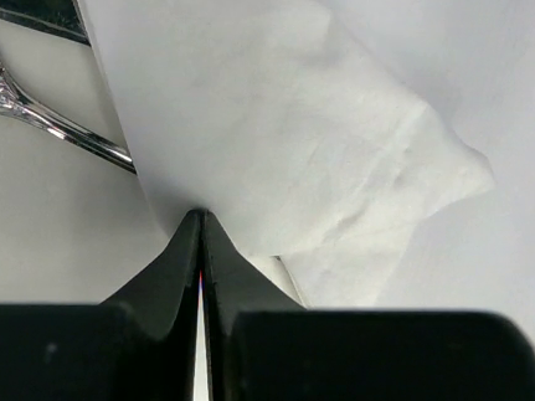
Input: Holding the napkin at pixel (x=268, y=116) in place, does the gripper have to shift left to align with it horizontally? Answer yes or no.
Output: no
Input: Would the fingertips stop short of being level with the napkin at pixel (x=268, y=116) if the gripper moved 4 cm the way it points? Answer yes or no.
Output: no
